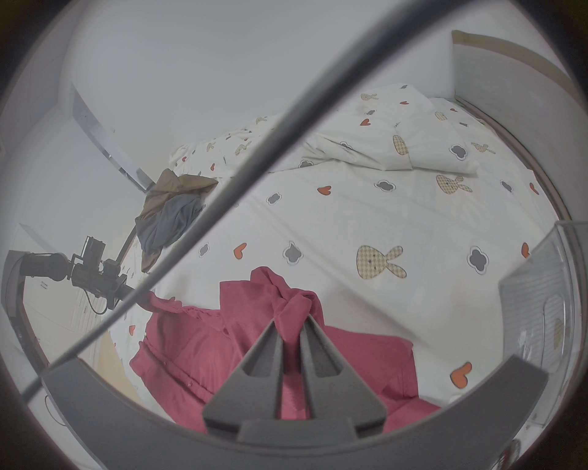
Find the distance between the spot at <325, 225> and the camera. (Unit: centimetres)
31.5
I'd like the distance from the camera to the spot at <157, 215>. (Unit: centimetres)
48.4
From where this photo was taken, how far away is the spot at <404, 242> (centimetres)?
23.7
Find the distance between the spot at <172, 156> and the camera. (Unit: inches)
40.9
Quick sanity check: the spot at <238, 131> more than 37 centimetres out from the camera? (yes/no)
yes
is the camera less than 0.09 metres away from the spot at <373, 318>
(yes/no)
no
